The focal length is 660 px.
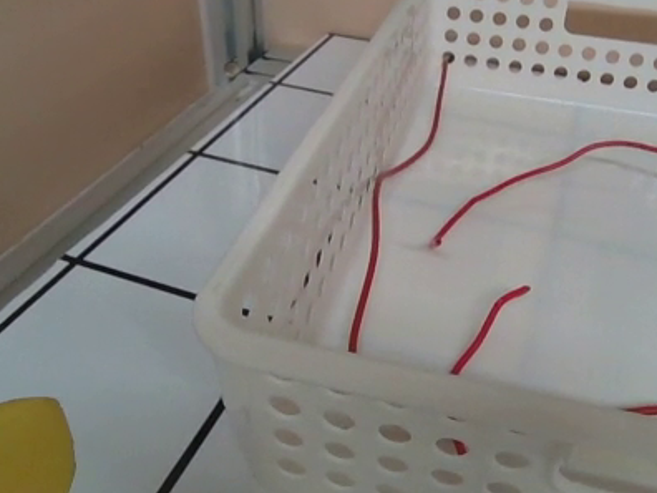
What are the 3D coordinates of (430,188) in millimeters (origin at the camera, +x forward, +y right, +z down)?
(342, 54, -31)

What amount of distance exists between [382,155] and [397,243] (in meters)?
0.057

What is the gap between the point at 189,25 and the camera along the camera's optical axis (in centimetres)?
48.6

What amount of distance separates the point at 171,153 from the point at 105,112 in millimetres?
52

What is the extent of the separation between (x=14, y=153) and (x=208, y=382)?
0.615ft

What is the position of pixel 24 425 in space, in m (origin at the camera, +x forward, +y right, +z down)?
(0.090, -0.039, 0.023)

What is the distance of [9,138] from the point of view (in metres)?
0.351

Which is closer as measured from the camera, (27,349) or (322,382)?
(322,382)

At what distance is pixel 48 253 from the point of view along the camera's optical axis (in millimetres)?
336

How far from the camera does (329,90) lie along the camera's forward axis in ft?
1.439

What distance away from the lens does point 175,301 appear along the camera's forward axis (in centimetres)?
28.3

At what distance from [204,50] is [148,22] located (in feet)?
0.243

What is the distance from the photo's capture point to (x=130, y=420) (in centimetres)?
23.8

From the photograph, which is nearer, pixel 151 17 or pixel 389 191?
pixel 389 191

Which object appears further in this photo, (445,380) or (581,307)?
(581,307)

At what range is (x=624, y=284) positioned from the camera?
0.283m

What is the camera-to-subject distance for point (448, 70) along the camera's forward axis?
1.403 ft
